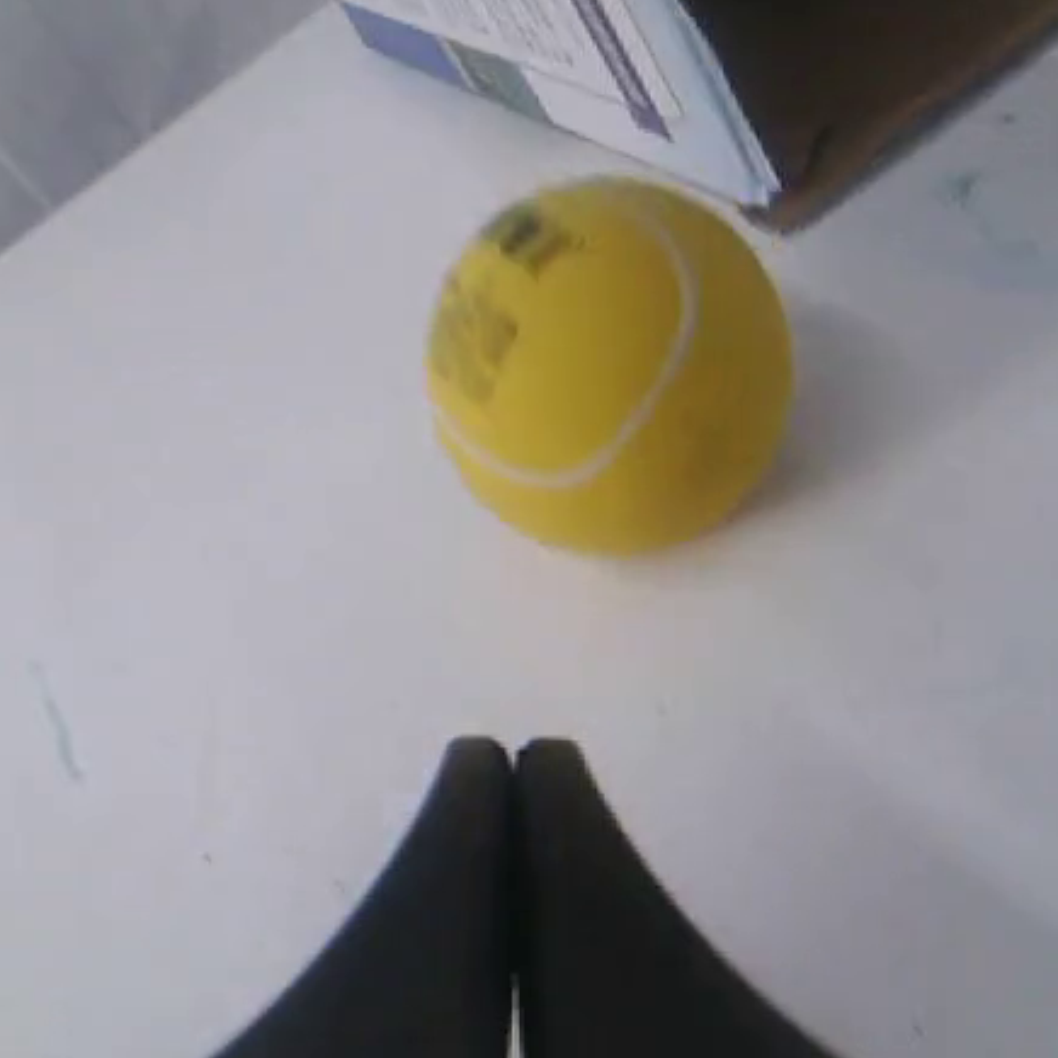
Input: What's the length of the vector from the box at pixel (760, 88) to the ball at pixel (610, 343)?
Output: 8.8cm
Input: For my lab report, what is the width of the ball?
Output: 5.7cm
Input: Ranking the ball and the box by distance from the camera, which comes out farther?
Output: the box
